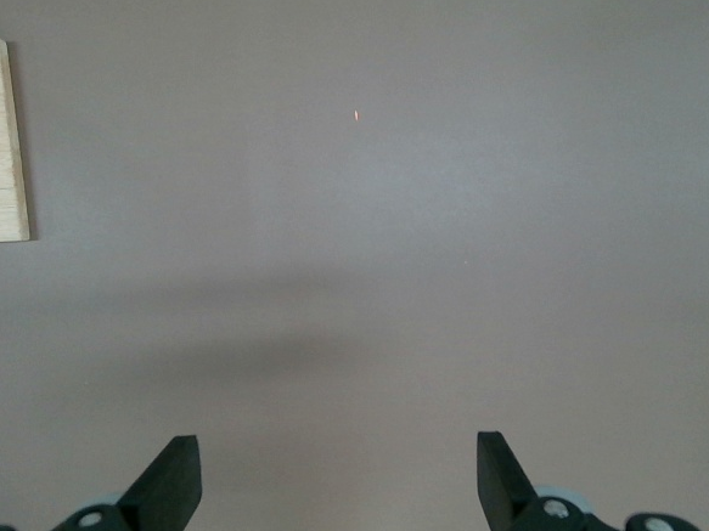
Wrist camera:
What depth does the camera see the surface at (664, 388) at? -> approx. 61.8 cm
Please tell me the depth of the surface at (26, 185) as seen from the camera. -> approx. 59.3 cm
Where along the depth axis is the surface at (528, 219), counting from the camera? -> approx. 59.8 cm
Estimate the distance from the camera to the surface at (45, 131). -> approx. 58.8 cm
